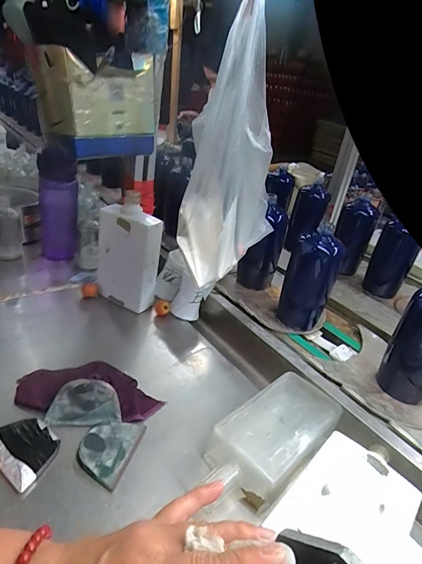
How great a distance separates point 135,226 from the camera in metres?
0.593

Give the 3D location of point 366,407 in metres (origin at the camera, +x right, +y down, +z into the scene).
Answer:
(0.219, 0.176, 0.516)

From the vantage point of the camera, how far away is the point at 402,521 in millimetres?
368

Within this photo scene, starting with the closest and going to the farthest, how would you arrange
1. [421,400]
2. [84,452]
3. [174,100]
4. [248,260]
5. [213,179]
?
[84,452], [213,179], [421,400], [248,260], [174,100]

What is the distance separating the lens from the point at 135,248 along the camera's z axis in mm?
610

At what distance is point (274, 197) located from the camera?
71.4cm

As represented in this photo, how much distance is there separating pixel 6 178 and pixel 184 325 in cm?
64.1

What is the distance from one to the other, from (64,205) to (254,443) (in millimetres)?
612

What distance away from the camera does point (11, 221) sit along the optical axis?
2.327 ft

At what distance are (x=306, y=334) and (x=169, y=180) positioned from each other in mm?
530

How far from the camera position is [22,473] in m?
0.364

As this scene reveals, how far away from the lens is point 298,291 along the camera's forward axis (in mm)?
650

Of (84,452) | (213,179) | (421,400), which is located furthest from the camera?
(421,400)

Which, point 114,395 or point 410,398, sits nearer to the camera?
point 114,395

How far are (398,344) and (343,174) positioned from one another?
69.6 centimetres

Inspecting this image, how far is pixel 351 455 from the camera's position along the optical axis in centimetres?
42.3

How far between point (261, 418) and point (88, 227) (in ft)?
1.683

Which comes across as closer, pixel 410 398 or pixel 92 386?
pixel 92 386

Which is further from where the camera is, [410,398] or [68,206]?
[68,206]

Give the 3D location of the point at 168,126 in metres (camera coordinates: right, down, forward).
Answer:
(-0.231, -0.848, 1.975)

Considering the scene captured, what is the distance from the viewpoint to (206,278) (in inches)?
19.53

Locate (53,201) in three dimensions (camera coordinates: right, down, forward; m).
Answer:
(-0.326, -0.167, 0.746)

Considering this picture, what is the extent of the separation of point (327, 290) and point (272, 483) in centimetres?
35.9
